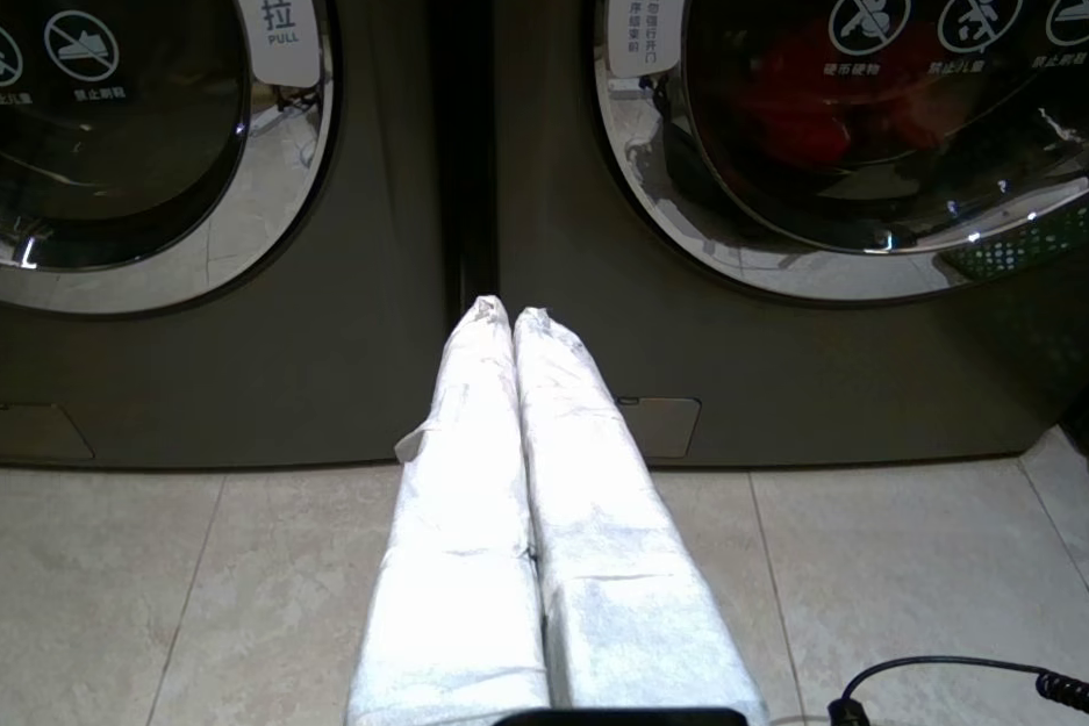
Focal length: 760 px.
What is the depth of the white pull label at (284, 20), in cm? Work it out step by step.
Actual span ≈ 5.5 cm
Edges: (246, 29), (315, 13)
Span in pixels = √((315 - 246)² + (29 - 13)²) = 71 px
Depth = focal length × actual span / span in pixels = 760 × 5.5 / 71 = 58.9 cm
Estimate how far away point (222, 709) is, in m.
0.833
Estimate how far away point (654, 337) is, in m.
0.799
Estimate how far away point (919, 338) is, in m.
0.784
